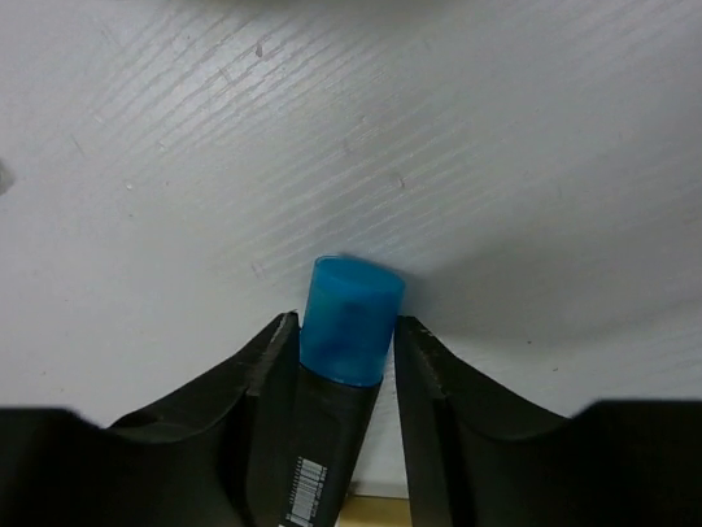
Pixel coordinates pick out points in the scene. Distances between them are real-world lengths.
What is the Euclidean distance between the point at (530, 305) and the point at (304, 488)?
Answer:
9.2cm
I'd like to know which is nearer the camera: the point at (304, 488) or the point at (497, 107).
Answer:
The point at (497, 107)
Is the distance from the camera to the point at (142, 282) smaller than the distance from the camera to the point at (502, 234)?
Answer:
No
